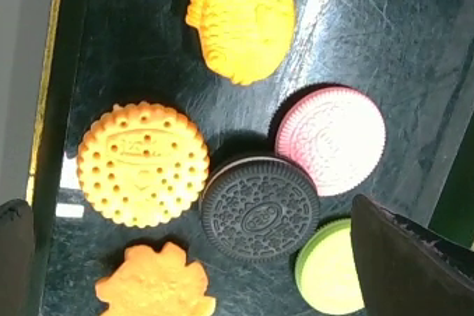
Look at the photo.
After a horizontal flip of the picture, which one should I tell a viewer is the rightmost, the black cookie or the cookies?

the cookies

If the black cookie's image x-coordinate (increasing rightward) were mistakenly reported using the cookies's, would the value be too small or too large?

too small

